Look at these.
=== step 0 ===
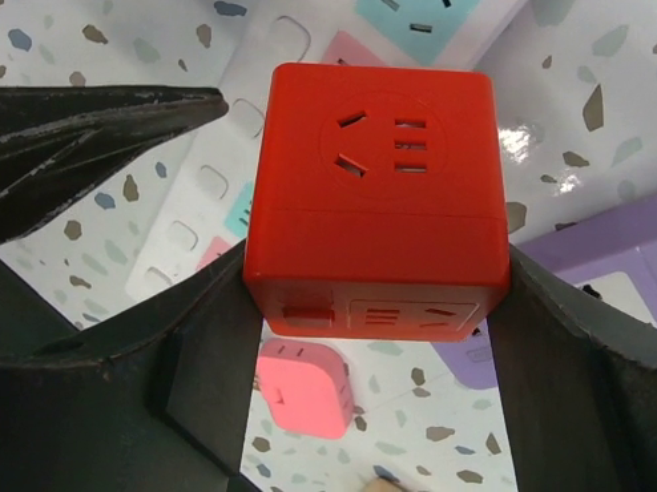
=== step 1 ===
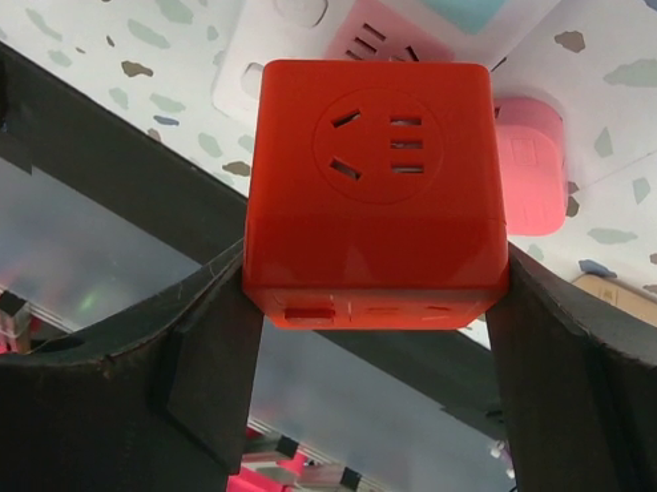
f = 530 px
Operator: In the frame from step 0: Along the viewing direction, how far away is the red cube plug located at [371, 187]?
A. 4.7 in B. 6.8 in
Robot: A. 4.7 in
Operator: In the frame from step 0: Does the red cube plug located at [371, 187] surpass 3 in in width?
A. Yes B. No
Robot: B. No
